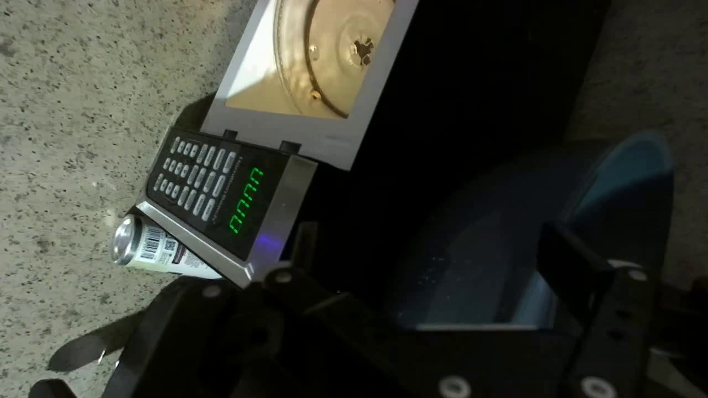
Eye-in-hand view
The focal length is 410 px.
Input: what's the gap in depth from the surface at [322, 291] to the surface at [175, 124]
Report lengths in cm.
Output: 33.9
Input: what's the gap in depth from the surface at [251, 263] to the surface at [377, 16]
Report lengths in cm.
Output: 30.1
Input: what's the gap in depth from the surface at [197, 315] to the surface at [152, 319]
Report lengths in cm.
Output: 33.3
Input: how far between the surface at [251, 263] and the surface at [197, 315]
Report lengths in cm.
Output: 14.6
